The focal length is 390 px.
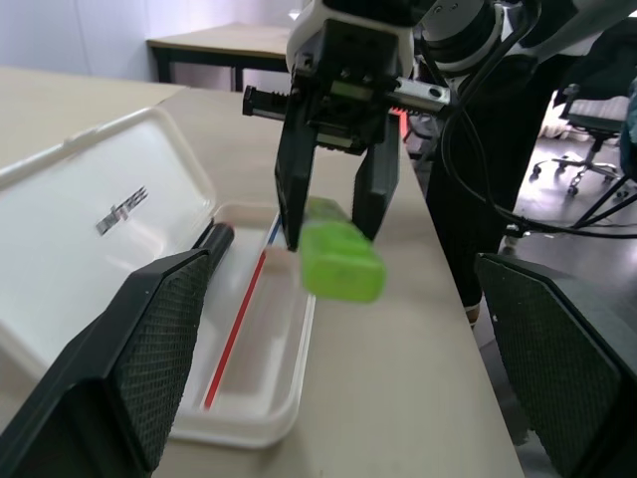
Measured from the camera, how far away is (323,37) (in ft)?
0.542

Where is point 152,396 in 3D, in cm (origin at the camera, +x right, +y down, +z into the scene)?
(-2.9, 2.7, 6.8)

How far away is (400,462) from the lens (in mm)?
157

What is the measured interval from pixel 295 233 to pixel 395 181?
0.168 ft

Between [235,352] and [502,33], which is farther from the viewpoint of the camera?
[502,33]

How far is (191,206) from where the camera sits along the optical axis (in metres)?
0.276

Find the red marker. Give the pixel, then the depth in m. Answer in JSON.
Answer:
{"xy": [214, 240], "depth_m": 0.260}

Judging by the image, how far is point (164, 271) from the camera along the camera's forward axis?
0.078m

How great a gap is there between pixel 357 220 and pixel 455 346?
0.346 feet

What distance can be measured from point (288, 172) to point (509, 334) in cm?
10.3

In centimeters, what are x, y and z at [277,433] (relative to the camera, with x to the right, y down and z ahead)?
(-1.7, 7.9, 16.0)

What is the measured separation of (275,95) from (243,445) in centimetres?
16.1

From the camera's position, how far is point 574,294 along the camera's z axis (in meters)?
0.072

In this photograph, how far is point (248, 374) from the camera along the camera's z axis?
18.7 centimetres

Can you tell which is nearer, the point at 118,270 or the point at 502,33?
the point at 118,270

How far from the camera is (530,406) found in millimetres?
77

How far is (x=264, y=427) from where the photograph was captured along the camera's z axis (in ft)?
0.516
